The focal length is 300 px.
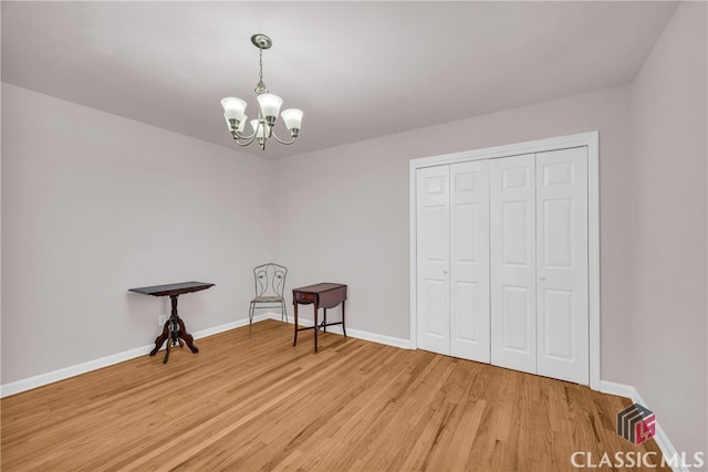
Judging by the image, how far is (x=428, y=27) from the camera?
6.02ft

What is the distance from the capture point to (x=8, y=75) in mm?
2398

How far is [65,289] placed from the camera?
285 cm

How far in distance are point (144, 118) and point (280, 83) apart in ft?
5.95

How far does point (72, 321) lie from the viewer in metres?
2.89

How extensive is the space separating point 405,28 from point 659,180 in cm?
189

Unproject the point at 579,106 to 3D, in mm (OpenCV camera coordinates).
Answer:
(2002, -1151, 2703)

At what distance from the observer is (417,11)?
171 cm

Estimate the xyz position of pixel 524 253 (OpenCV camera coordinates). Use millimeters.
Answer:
(1659, 172, 2951)

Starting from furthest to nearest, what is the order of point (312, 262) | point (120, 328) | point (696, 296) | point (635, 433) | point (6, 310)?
1. point (312, 262)
2. point (120, 328)
3. point (6, 310)
4. point (635, 433)
5. point (696, 296)

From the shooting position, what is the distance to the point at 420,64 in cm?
223

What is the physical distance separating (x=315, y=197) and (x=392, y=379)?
264 cm

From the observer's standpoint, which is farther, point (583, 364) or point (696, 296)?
point (583, 364)

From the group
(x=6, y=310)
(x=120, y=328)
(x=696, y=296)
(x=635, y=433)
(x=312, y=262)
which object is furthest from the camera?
(x=312, y=262)

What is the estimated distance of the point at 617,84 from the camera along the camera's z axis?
8.26 ft

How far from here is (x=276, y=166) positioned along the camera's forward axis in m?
4.90

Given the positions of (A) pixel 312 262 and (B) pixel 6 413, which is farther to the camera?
(A) pixel 312 262

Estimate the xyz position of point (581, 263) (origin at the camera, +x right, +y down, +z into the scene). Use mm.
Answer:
(2014, 245, 2693)

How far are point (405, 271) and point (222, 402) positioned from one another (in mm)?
2258

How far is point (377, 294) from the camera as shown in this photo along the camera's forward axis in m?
3.86

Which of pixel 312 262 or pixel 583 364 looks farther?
pixel 312 262

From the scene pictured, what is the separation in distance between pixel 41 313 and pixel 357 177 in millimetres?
3449

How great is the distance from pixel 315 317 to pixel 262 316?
1.69 m
